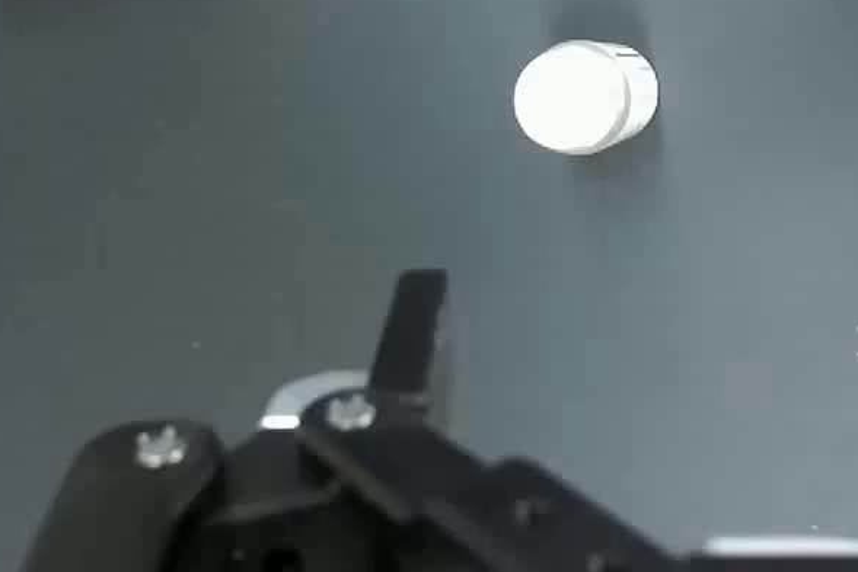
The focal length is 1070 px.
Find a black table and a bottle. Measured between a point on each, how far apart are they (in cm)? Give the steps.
Black table: at (190, 144), depth ≈ 62.0 cm
Bottle: at (580, 98), depth ≈ 44.7 cm
Offset in the image plane ≈ 22.1 cm
Depth offset = 62.0 - 44.7 = 17.3 cm
Distance = sqrt(offset in the image plane^2 + depth offset^2) = sqrt(22.1^2 + 17.3^2) = 28.1 cm
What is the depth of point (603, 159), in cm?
55.9
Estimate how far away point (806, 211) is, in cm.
53.5
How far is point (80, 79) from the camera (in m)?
0.632
